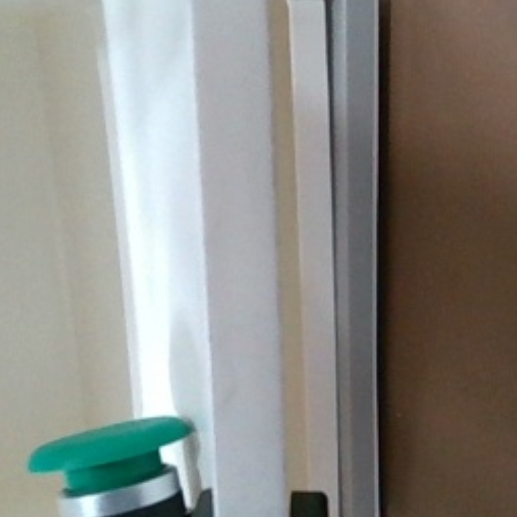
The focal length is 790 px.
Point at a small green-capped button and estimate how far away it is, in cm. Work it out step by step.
Pixel: (112, 456)
Edges: (106, 428), (120, 487)
Size in the image = √((120 − 106)² + (487 − 428)²) = 61 px
Real size ≈ 1.3 cm
Depth = focal length × real size / size in the image = 790 × 1.3 / 61 = 16.8 cm
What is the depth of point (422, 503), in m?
0.271
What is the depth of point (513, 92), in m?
0.199
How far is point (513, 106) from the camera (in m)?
0.200
